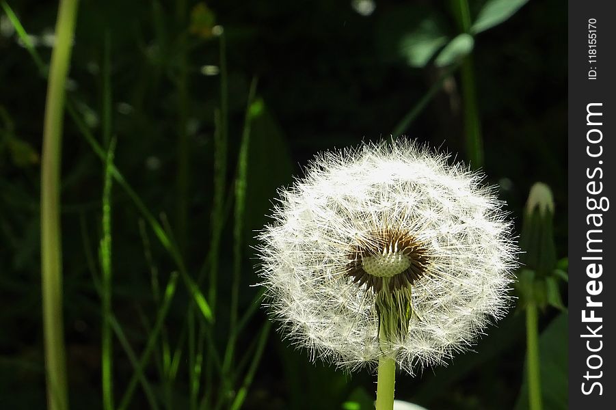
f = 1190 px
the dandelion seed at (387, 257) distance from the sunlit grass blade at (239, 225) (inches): 2.0
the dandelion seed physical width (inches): 1.9
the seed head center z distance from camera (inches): 8.0
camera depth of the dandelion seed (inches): 8.1
